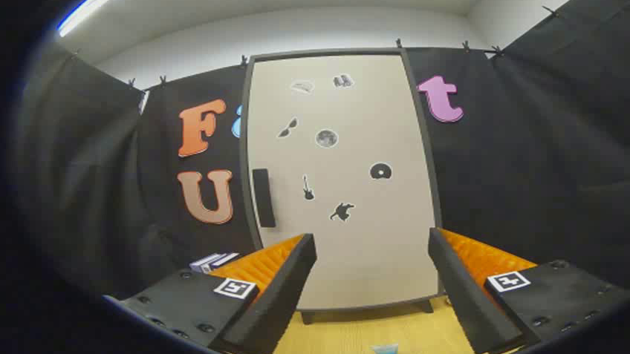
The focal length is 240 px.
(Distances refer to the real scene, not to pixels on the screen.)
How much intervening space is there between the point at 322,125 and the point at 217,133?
2.921 ft

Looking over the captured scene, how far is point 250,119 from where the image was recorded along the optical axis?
38.4cm

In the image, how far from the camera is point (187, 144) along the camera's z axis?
1.12 m

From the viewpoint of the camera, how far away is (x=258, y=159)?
1.236 ft

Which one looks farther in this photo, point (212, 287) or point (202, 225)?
point (202, 225)

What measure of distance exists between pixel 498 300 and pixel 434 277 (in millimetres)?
374

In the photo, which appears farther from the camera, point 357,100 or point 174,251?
point 174,251

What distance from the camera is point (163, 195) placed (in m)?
1.07

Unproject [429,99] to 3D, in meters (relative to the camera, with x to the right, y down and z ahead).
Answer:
(0.494, -0.391, 0.928)

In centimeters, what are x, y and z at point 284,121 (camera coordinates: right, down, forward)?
(-5.1, -10.1, 38.3)

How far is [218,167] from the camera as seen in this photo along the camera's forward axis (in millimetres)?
1068

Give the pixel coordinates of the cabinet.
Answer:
[342, 173]

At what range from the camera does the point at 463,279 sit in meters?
0.08

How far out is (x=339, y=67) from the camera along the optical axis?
1.280 ft

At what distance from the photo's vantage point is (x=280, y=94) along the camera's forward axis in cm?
38.8

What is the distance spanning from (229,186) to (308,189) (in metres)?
0.75

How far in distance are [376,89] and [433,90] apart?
738mm

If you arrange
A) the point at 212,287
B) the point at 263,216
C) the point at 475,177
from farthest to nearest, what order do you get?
the point at 475,177 > the point at 263,216 > the point at 212,287
